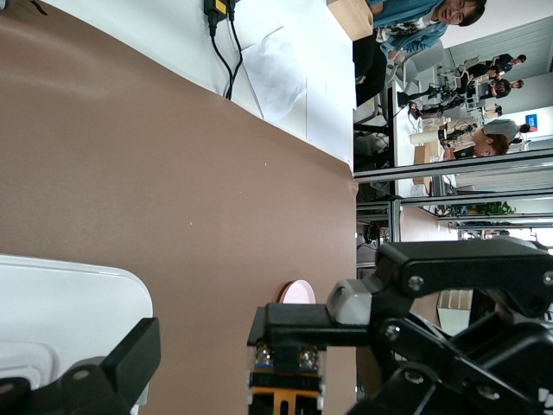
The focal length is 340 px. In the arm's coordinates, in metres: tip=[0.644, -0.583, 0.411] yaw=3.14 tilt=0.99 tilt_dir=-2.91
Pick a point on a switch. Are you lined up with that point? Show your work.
Switch: at (287, 391)
Where the gripper would land if lowered straight down: (258, 337)
Offset right in the picture ≈ -0.018 m (measured in the arm's xy plane; from this camera angle, the point appears right of the landing spot)
Offset up in the picture ≈ -0.012 m
Picture right, in the arm's axes = (cos(yaw), sin(yaw)) = (cos(3.14), sin(3.14)) = (-1.000, 0.002)
Picture up, in the arm's axes = (-sin(yaw), cos(yaw)) = (-0.002, -1.000)
Move = offset right × picture right + offset up × picture up = -0.018 × (-1.000, 0.002) + (-0.012) × (-0.002, -1.000) = (0.018, 0.012) m
New position = tip + move = (0.644, -0.583) + (0.018, 0.012) = (0.662, -0.571) m
Distance to move = √(0.018² + 0.012²) = 0.022 m
Lined up (within 0.02 m)? 0.022 ≥ 0.02, so no
